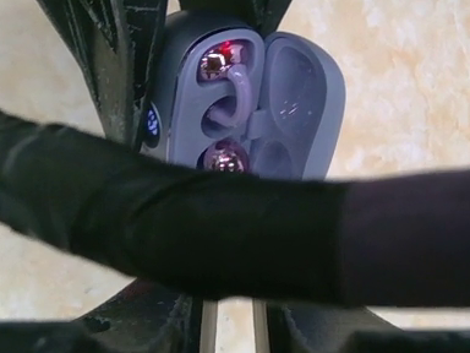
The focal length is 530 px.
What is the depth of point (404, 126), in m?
0.495
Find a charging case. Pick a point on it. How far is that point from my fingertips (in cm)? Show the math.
Where the fingertips would meet: at (235, 219), depth ≈ 14.9 cm
Charging case: at (287, 135), depth ≈ 14.3 cm
Ahead = object depth − fingertip depth = 14.3 − 14.9 = -0.6 cm
Right of the fingertips ≈ 1.4 cm
Down from the fingertips ≈ -2.3 cm
Straight-line distance = √(ahead² + right² + down²) = √((-0.6)² + 1.4² + (-2.3)²) = 2.8 cm
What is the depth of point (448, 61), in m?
0.528
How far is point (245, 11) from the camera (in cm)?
14.5
